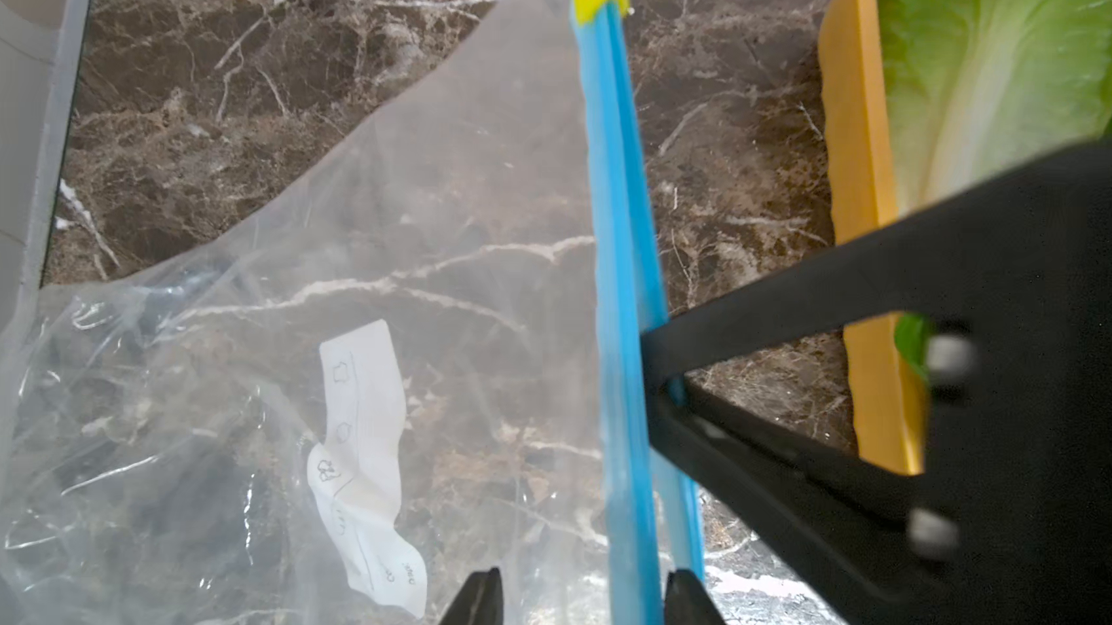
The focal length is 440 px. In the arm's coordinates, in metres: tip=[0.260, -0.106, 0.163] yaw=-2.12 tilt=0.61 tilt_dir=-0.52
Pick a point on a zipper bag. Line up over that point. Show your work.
Zipper bag: pixel (228, 362)
Spot straight below the gripper: (584, 483)
Gap right in the image: about -0.215 m
Gap up in the image: about 0.066 m
Image right, in the arm's axes = (cos(yaw), sin(yaw)) = (cos(-2.12), sin(-2.12)) = (-0.522, -0.853)
Image up, in the arm's axes = (-sin(yaw), cos(yaw)) = (0.853, -0.522)
Move = gap right * image right + gap up * image up = -0.215 * (-0.522, -0.853) + 0.066 * (0.853, -0.522) = (0.169, 0.149) m
Target = tip + move = (0.260, -0.106) + (0.169, 0.149) = (0.429, 0.043) m
Distance to move = sqrt(0.169^2 + 0.149^2) = 0.225 m
Lined up to begin with (within 0.02 m)? 0.225 >= 0.02, so no
